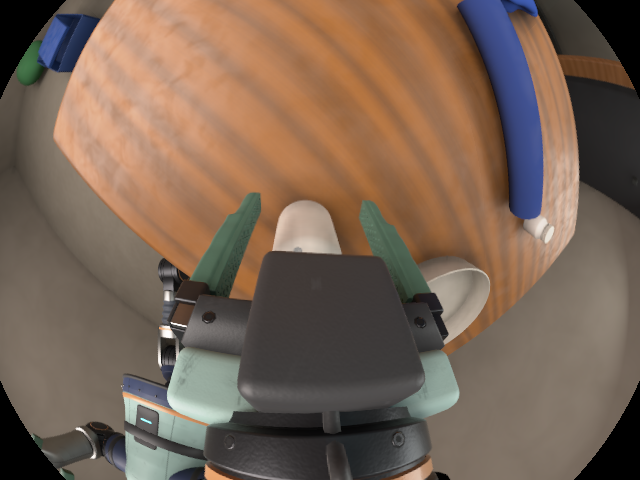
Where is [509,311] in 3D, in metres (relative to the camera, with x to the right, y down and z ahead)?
(1.362, 0.514, 1.016)

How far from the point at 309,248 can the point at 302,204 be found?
2.94 inches

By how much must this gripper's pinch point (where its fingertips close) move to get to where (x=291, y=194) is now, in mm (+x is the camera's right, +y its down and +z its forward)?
(-23, -20, 52)

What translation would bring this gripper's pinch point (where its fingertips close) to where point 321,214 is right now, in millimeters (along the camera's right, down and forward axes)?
(8, 4, 31)

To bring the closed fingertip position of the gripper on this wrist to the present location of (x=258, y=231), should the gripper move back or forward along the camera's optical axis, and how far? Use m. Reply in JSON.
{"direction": "forward", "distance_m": 0.070}

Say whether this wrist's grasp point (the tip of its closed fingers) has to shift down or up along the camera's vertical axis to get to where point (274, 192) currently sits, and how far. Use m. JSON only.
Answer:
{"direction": "up", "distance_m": 0.022}

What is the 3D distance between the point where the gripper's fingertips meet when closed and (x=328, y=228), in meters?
0.03

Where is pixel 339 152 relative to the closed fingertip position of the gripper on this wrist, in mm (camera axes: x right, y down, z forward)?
(27, -60, 33)

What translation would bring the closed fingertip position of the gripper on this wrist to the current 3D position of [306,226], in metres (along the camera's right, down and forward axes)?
(-0.004, 0.017, 0.000)

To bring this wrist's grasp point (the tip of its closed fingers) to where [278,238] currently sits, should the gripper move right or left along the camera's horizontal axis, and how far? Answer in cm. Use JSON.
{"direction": "left", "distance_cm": 2.7}

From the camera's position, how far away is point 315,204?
213 millimetres

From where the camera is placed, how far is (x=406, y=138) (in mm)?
194

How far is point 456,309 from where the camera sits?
356mm

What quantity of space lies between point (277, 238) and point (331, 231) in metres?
0.05

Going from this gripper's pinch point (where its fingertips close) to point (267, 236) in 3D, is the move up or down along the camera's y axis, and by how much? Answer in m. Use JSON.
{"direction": "down", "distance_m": 0.024}

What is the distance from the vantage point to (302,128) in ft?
0.60

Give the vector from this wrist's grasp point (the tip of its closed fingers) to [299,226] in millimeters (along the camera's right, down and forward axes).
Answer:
(-9, 17, 0)

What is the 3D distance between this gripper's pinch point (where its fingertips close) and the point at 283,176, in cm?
6.3

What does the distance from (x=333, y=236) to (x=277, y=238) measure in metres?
0.05

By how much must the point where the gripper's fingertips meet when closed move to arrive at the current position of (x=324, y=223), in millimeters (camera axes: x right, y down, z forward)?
(11, 14, 16)
